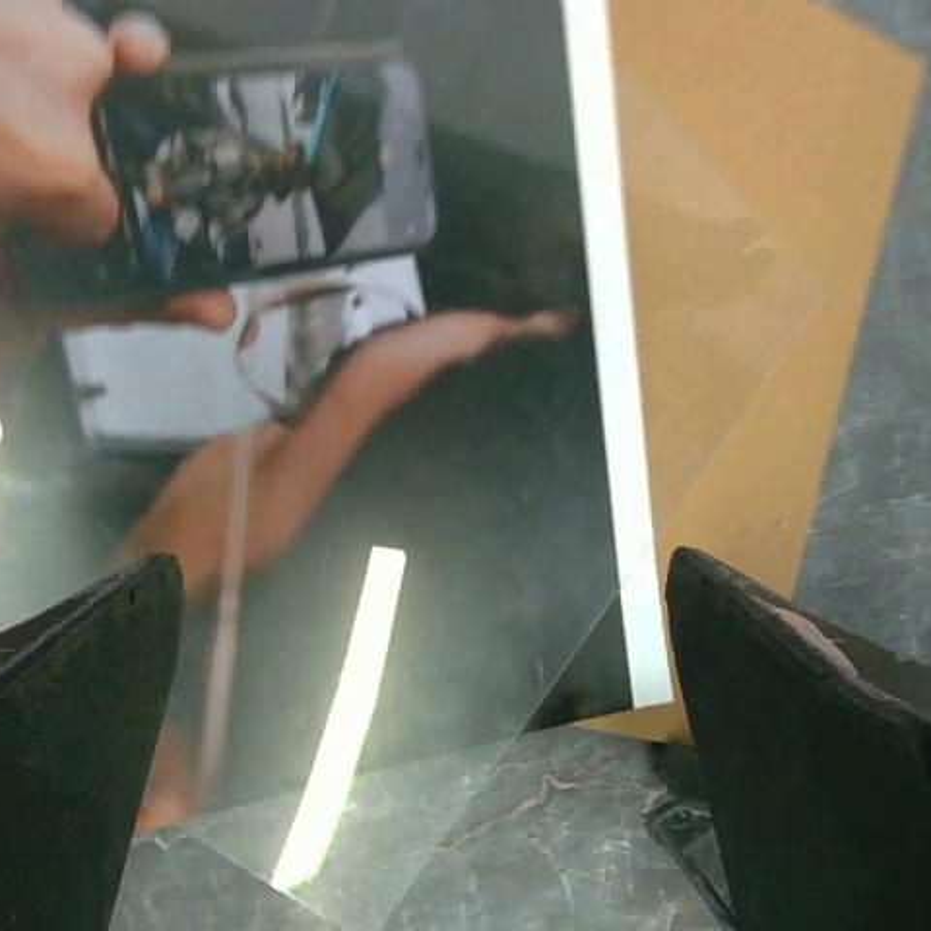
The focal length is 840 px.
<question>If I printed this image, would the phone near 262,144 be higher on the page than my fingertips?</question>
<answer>Yes.</answer>
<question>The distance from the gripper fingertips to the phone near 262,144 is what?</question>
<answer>Straight-line range from the fingertips to the phone near 262,144: 18.0 cm.</answer>
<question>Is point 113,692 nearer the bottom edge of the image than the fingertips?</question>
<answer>Yes.</answer>
